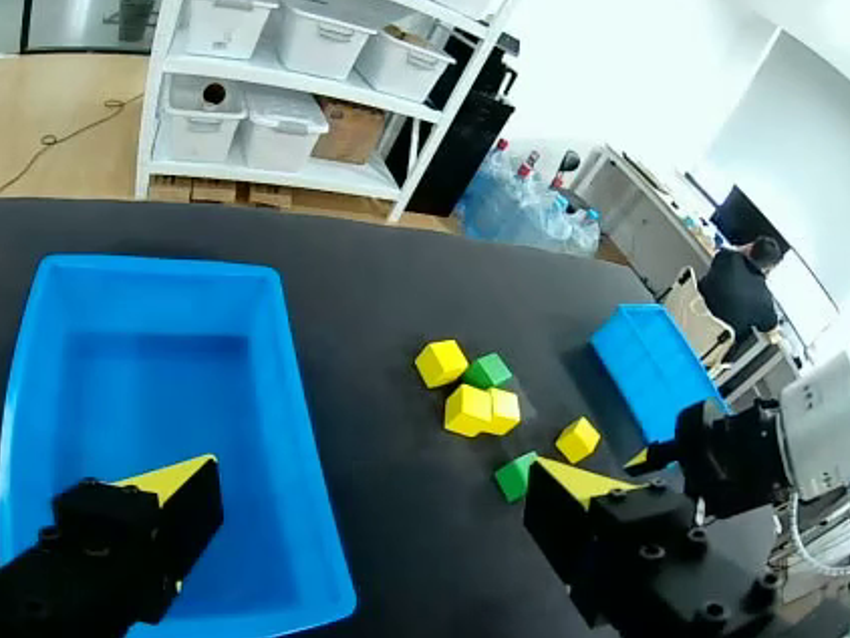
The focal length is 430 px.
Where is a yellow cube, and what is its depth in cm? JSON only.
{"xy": [440, 361], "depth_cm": 36.4}
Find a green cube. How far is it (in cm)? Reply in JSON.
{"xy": [488, 371], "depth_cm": 37.8}
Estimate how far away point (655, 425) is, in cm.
43.8
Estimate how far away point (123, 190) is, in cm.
134.8
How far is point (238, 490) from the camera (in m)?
0.247
